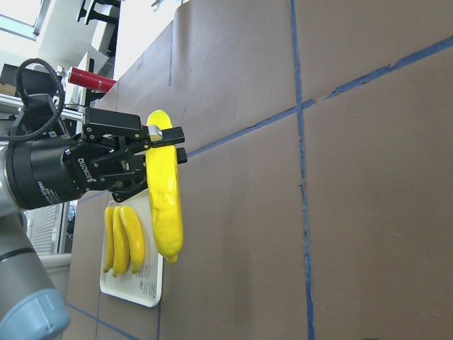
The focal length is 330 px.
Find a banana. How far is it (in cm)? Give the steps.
Position in the image: (109, 210)
Opposite edges: (108, 270), (109, 206)
Size in the image = √((109 - 108)² + (270 - 206)²) = 64 px
Actual size ≈ 18.3 cm
Depth = focal length · actual size / size in the image = 330 · 18.3 / 64 = 94.4 cm
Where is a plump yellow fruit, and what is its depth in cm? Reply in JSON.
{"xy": [131, 222], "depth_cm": 83.3}
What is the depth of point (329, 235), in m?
0.40
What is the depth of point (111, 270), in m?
0.94
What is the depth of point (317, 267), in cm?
40.5
